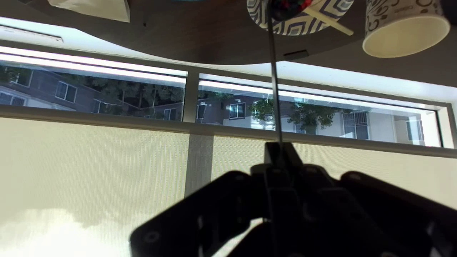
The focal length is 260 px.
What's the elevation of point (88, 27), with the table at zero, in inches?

0.0

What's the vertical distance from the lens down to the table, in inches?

11.6

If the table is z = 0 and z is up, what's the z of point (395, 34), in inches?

3.8

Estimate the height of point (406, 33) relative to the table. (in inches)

3.8

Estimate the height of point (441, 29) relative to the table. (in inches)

4.1

